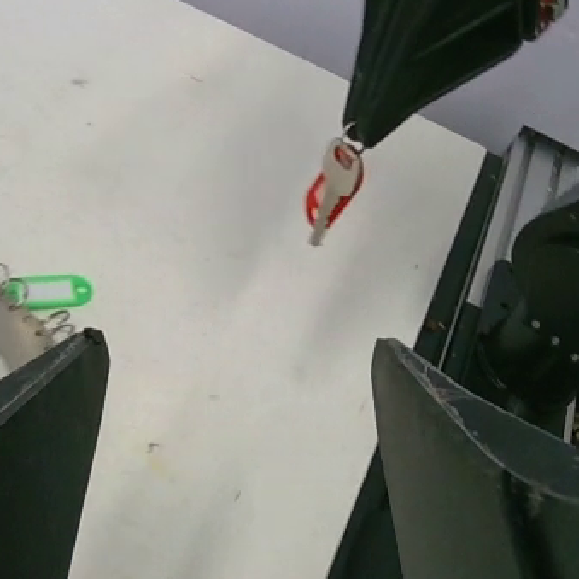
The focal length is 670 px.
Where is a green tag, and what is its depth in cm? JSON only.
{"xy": [62, 291], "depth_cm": 39.1}
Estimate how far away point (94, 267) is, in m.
0.411
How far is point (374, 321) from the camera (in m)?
0.440
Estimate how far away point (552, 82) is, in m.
0.606
